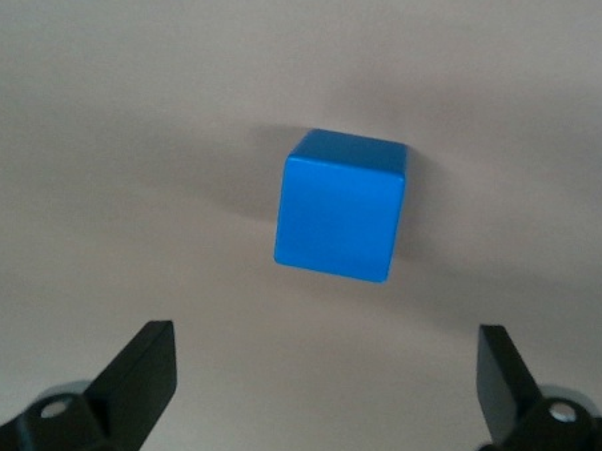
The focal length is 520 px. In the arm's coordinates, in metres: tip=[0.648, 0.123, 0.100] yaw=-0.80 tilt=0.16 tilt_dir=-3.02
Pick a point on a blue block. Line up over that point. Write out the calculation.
Blue block: pixel (342, 180)
Where the gripper would land: (350, 261)
Offset right in the image: about -0.002 m
Offset up in the image: about 0.035 m
Image right, in the arm's axes = (cos(yaw), sin(yaw)) = (cos(-0.80), sin(-0.80)) = (0.697, -0.717)
Image up, in the arm's axes = (-sin(yaw), cos(yaw)) = (0.717, 0.697)
Move = offset right * image right + offset up * image up = -0.002 * (0.697, -0.717) + 0.035 * (0.717, 0.697) = (0.024, 0.026) m
Target = tip + move = (0.648, 0.123) + (0.024, 0.026) = (0.672, 0.149) m
Distance to move = sqrt(0.024^2 + 0.026^2) = 0.035 m
Lined up already (within 0.02 m)? 0.035 >= 0.02, so no
